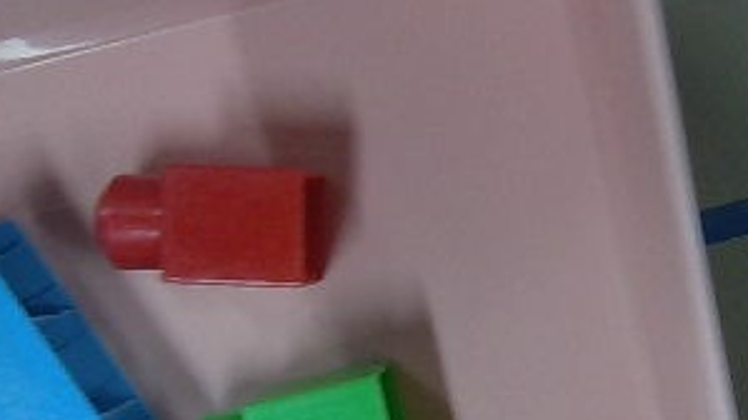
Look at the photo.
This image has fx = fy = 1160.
Query: Figure out the length of the red block near (x=198, y=223).
(a) 0.093 m (b) 0.040 m (c) 0.143 m (d) 0.061 m
Result: d
Query: how wide would u say the red block near (x=198, y=223) is
(a) 0.064 m (b) 0.014 m (c) 0.030 m
Result: c
Query: Give me the range from the camera to the red block near (x=198, y=223).
(a) 0.173 m (b) 0.309 m
Result: b
